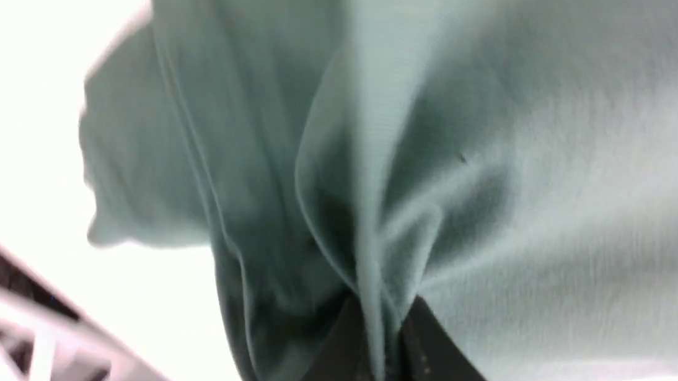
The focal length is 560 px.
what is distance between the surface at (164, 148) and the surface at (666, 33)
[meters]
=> Roughly 0.180 m.
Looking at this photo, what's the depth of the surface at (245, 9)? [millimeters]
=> I'd estimate 179 mm.
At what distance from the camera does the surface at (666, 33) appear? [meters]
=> It's roughly 0.163 m from the lens.
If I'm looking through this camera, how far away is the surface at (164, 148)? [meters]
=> Roughly 0.225 m.
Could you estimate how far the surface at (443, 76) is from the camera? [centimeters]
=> Somewhere near 16.9 cm.
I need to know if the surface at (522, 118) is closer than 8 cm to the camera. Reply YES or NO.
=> NO.
